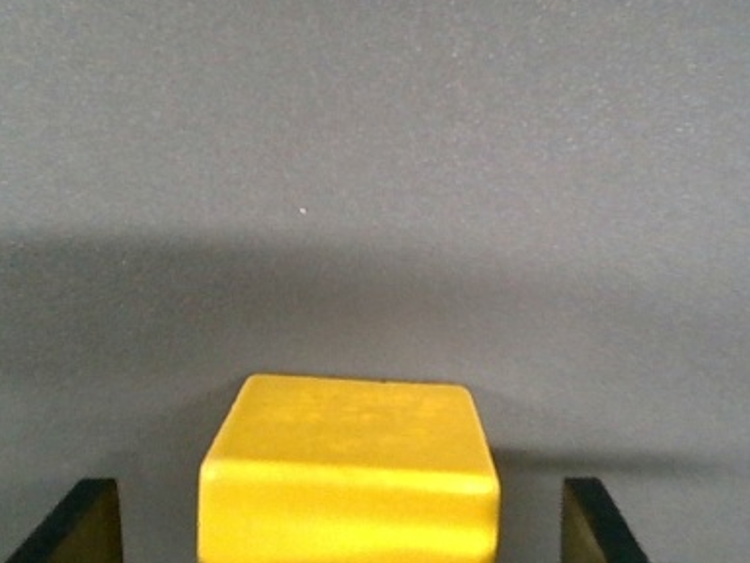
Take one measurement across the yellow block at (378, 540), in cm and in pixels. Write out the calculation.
Real span ≈ 4.7 cm
Edges: (199, 539), (495, 542)
Apparent span = √((495 − 199)² + (542 − 539)²) = 296 px
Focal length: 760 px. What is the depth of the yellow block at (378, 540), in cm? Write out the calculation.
Depth = focal length × real span ÷ apparent span = 760 × 4.7 ÷ 296 = 12.1 cm
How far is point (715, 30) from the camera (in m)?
0.16
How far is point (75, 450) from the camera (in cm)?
17.0
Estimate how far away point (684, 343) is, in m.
0.17
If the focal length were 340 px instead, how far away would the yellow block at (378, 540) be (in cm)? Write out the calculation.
Depth = focal length × real span ÷ apparent span = 340 × 4.7 ÷ 296 = 5.4 cm
